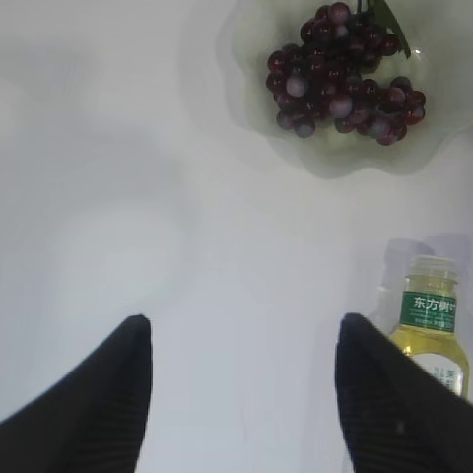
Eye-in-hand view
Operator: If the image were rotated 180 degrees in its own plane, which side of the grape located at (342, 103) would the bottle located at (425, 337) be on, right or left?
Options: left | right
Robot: left
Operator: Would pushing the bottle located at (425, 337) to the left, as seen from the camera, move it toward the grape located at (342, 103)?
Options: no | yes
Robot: yes
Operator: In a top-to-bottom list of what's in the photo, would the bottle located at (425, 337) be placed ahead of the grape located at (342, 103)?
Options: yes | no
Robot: no
